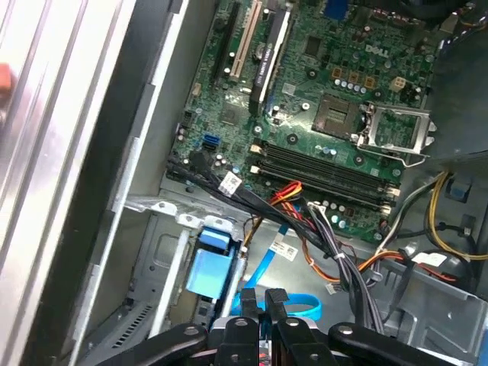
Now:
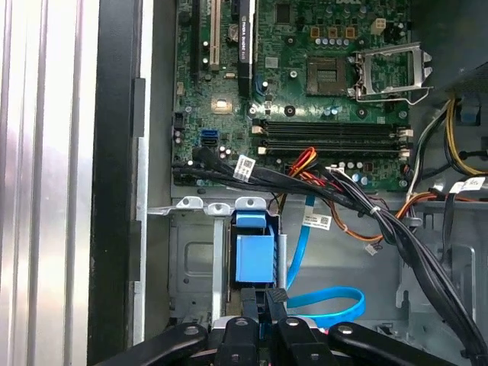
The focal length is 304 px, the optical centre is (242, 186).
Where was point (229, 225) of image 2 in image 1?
[195, 237]
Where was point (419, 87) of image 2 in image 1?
[417, 153]
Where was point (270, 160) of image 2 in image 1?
[261, 180]
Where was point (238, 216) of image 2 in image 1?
[204, 232]
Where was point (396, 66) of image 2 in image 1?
[403, 126]
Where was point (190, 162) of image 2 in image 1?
[186, 161]
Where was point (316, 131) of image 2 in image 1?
[310, 165]
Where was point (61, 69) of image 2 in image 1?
[92, 38]
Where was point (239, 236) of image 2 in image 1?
[199, 250]
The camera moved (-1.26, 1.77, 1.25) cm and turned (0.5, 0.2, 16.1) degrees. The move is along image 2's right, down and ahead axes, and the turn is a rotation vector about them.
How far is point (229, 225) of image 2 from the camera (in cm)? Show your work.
Same point in image 1: (195, 237)
Lens distortion: small
With the camera's turn undone = (195, 237) rotated by (-0.5, -0.2, -16.1) degrees = (210, 251)
Disparity in y = 251 - 225 = 26 px
Pixels from centre = 251 - 186 = 65 px
Depth = (focal length * move down - pixels from centre * move ahead) / disparity = (304 * 1.77 - 65 * 1.25) / 26 = (538.08 - 81.25) / 26 = 456.83 / 26 = 17.6 cm
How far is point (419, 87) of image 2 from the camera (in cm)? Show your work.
Same point in image 1: (417, 153)
Lens distortion: small
With the camera's turn undone = (417, 153) rotated by (-0.5, -0.2, -16.1) degrees = (400, 109)
Disparity in y = 109 - 87 = 22 px
Pixels from centre = 109 - 186 = -77 px
Depth = (focal length * move down - pixels from centre * move ahead) / disparity = (304 * 1.77 - (-77) * 1.25) / 22 = (538.08 - (-96.25)) / 22 = 634.33 / 22 = 28.8 cm
